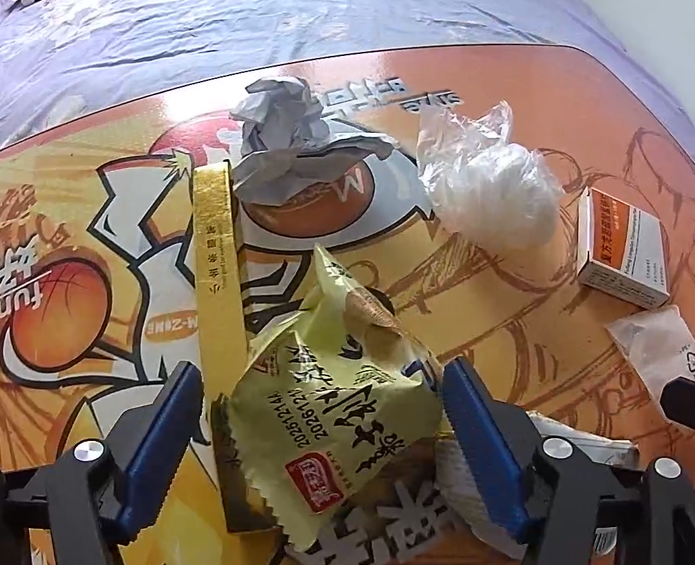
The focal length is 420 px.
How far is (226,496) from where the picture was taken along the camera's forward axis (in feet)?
0.38

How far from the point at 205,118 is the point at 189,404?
176 mm

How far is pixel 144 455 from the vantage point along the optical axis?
0.07 m

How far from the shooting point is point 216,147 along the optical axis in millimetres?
203

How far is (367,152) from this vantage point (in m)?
0.17

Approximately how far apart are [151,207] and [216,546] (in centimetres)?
15.2

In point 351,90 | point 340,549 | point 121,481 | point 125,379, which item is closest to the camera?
point 121,481

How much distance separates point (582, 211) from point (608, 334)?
63 millimetres

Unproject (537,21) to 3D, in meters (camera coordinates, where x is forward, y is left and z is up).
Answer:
(0.779, -0.473, 0.620)

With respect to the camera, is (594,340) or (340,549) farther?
(594,340)

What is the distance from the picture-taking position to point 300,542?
4.23 inches

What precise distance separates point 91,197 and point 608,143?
314mm

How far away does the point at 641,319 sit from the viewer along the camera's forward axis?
0.535ft

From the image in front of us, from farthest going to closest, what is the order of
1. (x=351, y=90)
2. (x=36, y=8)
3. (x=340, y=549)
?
(x=36, y=8)
(x=351, y=90)
(x=340, y=549)

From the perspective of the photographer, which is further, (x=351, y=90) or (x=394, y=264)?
(x=351, y=90)

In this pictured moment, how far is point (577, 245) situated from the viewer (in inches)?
7.15

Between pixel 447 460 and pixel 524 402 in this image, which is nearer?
pixel 447 460

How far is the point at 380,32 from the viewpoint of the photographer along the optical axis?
706mm

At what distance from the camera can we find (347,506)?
127 millimetres

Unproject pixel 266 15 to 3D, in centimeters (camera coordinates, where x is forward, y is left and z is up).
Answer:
(71.6, 16.1, 55.1)

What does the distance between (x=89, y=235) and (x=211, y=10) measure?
81.3 centimetres

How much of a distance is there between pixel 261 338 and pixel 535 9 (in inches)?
43.10

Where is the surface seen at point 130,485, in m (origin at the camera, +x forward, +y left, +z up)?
(0.065, 0.041, -0.040)
